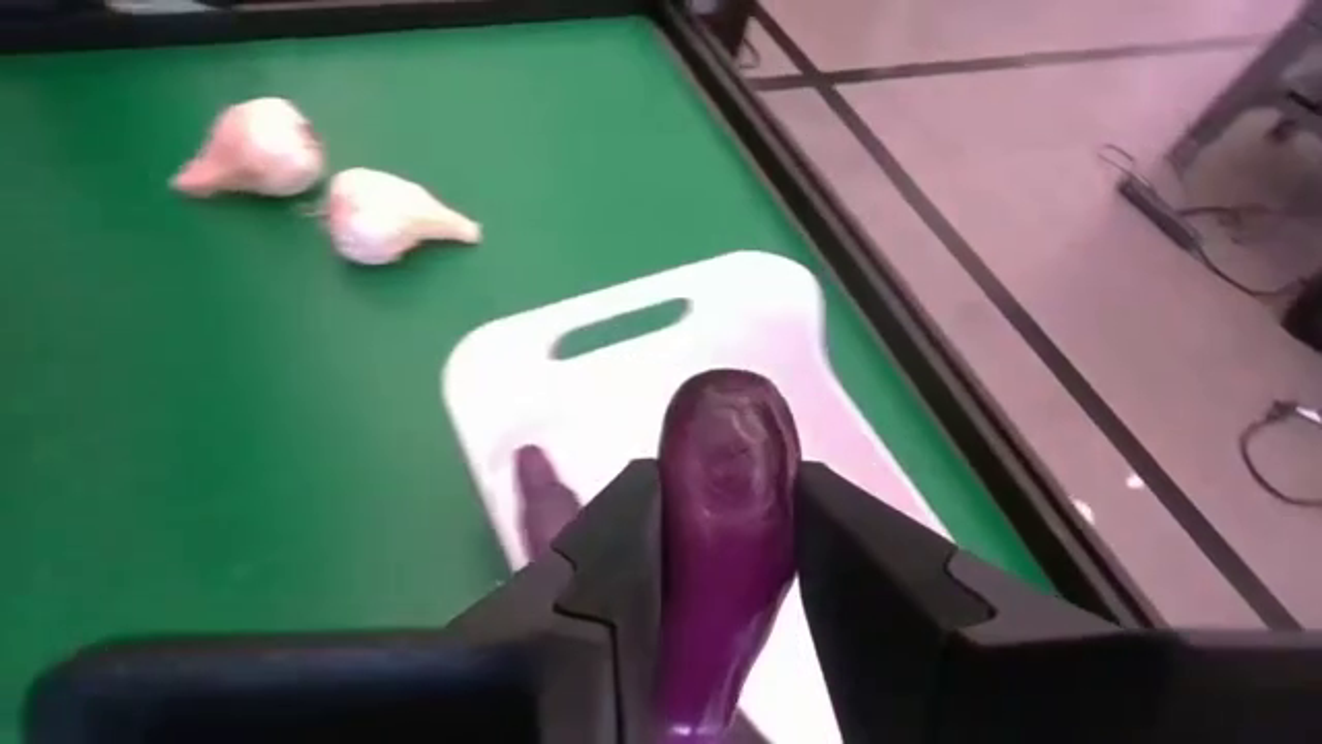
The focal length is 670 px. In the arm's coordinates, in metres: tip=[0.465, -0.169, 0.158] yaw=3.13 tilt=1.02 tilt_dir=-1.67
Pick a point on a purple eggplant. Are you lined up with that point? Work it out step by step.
Purple eggplant: at (724, 528)
Spot straight below the gripper: (726, 488)
Offset right in the picture ≈ -0.003 m
Offset up in the picture ≈ -0.010 m
Picture right, in the arm's axes = (cos(yaw), sin(yaw)) = (cos(3.13), sin(3.13)) = (-1.000, 0.012)
Picture up, in the arm's axes = (-sin(yaw), cos(yaw)) = (-0.012, -1.000)
Move = offset right × picture right + offset up × picture up = -0.003 × (-1.000, 0.012) + (-0.010) × (-0.012, -1.000) = (0.003, 0.010) m
New position = tip + move = (0.465, -0.169) + (0.003, 0.010) = (0.468, -0.159) m
Length of the move = √(0.003² + 0.010²) = 0.010 m
Lined up (within 0.02 m)? 0.010 < 0.02, so yes
